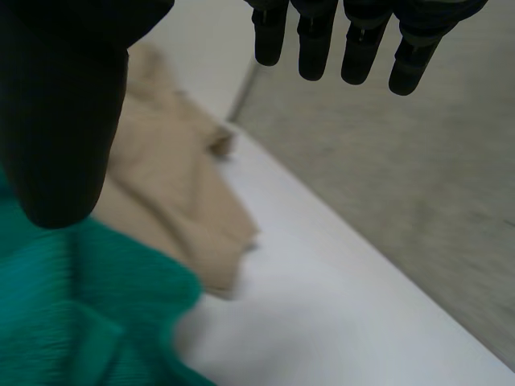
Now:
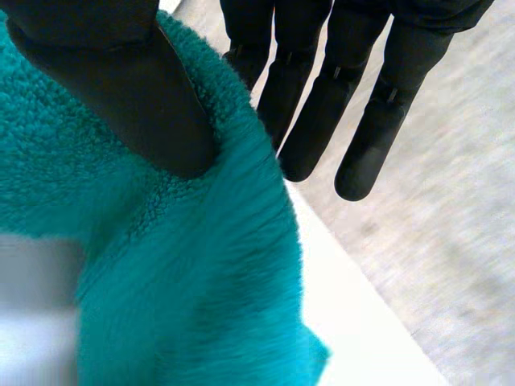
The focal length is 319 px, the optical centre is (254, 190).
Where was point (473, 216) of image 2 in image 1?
out of view
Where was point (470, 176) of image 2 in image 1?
out of view
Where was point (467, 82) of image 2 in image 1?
out of view
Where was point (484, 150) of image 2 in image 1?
out of view
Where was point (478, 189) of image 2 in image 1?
out of view
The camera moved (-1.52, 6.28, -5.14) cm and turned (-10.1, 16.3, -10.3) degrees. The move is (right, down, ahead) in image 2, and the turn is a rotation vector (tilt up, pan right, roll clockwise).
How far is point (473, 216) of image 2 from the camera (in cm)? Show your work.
Same point in image 1: out of view, so can't triangulate
Depth ~ 52.2 cm
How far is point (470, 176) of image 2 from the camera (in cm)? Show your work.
Same point in image 1: out of view, so can't triangulate
Depth ~ 52.6 cm
